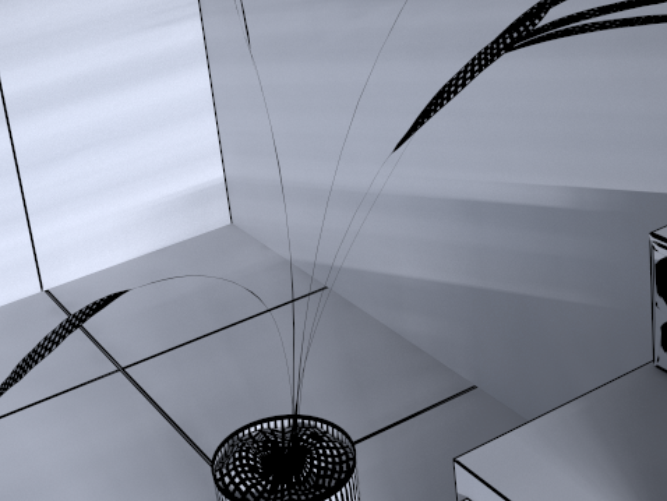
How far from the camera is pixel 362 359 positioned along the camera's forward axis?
2950mm

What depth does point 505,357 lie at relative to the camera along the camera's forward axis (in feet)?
8.76

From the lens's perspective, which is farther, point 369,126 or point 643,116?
point 369,126

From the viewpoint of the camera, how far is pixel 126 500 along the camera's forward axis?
2.56m

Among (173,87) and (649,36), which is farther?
(173,87)

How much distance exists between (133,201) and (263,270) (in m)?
0.43

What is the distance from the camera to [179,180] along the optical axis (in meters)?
3.53

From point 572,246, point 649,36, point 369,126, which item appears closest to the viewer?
point 649,36

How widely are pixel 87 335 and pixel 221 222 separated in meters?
0.65

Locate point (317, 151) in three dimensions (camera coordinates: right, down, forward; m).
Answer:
(-0.04, -0.25, 3.07)

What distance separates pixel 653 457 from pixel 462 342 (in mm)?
1005

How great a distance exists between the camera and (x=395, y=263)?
2.93m

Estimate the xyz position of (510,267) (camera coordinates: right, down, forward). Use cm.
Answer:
(35, 3, 254)

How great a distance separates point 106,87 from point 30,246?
1.59 ft

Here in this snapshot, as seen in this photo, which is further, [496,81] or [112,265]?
[112,265]

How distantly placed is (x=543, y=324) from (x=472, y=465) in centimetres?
74

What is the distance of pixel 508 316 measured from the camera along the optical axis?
2.61 metres

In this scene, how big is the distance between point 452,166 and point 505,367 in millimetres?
440

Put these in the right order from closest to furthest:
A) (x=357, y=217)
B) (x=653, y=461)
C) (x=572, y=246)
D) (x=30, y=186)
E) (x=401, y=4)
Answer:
1. (x=653, y=461)
2. (x=572, y=246)
3. (x=401, y=4)
4. (x=357, y=217)
5. (x=30, y=186)

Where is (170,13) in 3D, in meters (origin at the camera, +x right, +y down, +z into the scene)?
(-0.45, -0.65, 3.33)

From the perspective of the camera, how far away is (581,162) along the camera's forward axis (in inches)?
88.2

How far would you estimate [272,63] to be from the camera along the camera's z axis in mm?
3118

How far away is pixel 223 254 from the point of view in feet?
11.5
